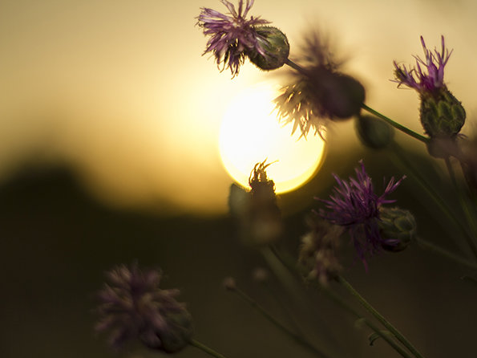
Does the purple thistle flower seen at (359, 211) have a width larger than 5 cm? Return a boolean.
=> false
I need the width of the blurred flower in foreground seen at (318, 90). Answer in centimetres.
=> 2.6
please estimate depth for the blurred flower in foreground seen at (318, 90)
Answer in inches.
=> 8.6
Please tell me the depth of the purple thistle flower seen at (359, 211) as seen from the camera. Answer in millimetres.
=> 191
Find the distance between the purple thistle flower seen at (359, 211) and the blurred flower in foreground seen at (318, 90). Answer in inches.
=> 1.6
